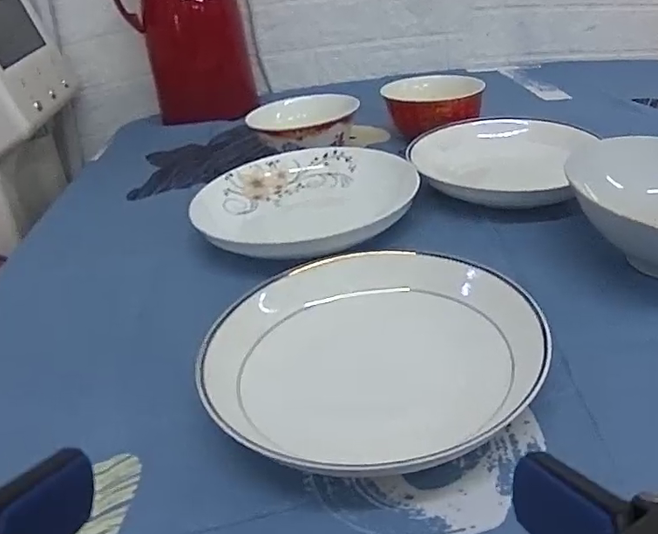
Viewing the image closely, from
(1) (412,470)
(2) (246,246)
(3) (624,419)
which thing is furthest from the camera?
(2) (246,246)

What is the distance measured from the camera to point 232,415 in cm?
30.7

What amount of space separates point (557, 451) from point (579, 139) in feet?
1.183

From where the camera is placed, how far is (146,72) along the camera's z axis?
92.4 cm

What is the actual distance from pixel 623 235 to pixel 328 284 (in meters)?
0.181

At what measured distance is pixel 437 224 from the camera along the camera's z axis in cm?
49.4

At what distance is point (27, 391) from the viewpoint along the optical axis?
0.371 metres

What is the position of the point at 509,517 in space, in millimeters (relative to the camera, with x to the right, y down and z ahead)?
(77, 105, 255)

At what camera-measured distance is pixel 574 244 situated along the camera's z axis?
0.441 meters

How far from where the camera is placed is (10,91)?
704 mm

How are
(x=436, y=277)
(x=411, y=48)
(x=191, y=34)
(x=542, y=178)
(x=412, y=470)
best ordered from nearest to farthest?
(x=412, y=470) → (x=436, y=277) → (x=542, y=178) → (x=191, y=34) → (x=411, y=48)

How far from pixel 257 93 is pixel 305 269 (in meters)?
0.618

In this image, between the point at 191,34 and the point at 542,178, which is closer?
the point at 542,178

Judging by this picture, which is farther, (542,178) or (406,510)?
(542,178)

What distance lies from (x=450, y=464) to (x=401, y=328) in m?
0.098

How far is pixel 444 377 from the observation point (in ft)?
1.070

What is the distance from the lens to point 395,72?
3.100 feet

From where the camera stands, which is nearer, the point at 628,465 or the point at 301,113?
the point at 628,465

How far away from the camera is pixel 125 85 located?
0.929 metres

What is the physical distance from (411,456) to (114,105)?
0.825 metres

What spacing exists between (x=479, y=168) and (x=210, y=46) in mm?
425

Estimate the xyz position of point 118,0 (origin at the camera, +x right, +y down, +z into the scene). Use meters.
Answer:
(-0.271, -0.351, 0.772)

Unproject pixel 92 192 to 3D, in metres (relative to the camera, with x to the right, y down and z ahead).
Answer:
(-0.256, -0.082, 0.676)
